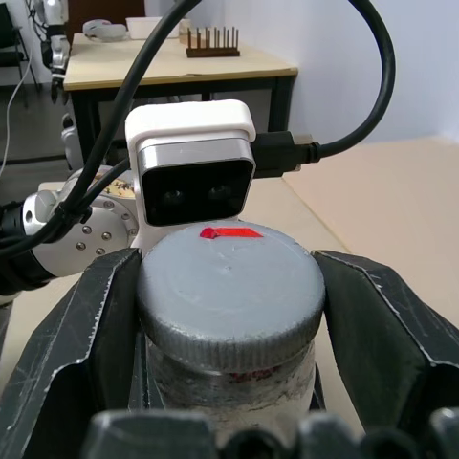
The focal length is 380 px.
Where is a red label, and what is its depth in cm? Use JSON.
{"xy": [208, 233], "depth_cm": 10.9}
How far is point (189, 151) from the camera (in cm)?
13.3
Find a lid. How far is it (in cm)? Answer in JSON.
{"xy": [232, 292], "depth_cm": 8.6}
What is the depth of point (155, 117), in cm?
13.7
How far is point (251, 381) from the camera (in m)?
0.083
